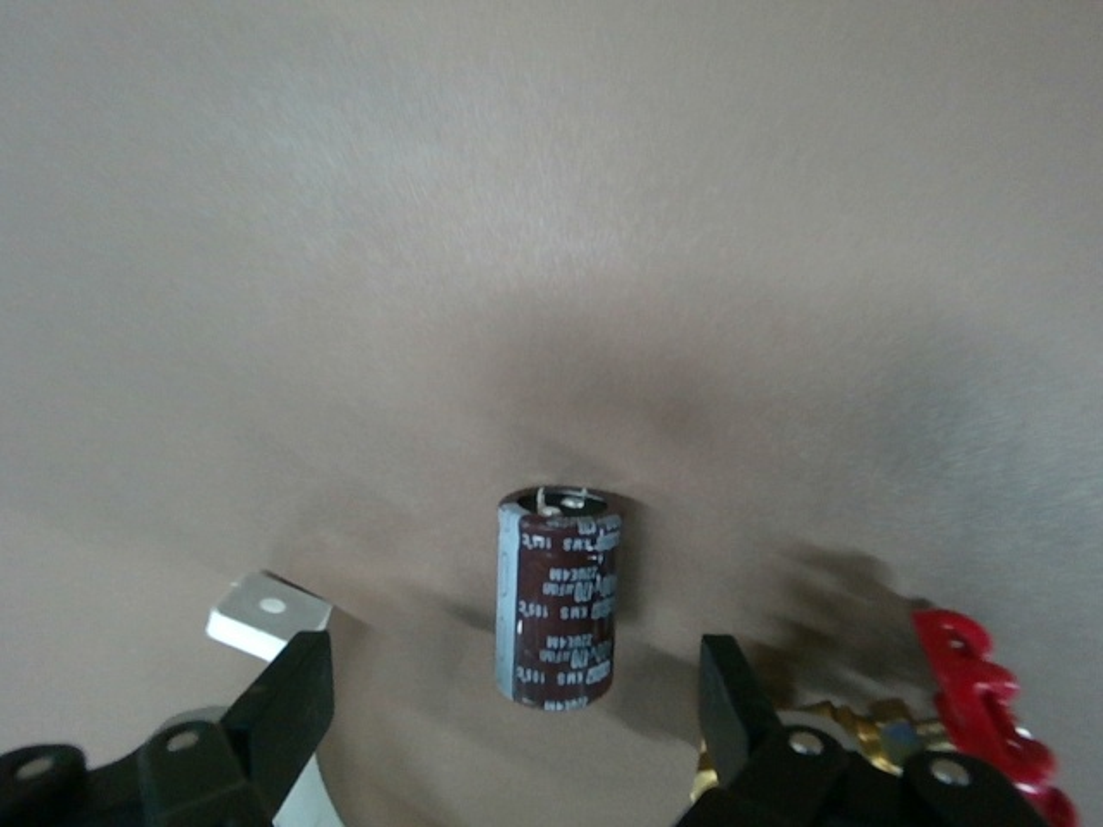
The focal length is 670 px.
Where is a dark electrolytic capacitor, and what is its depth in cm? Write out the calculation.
Location: (557, 533)
Edge pixels: (556, 709), (560, 486)
Size in the image = √((560 - 556)² + (709 - 486)²) = 223 px
Actual size ≈ 5.2 cm
Depth = focal length × actual size / size in the image = 670 × 5.2 / 223 = 15.6 cm
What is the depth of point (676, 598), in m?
0.175
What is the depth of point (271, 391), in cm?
17.7
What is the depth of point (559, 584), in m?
0.149
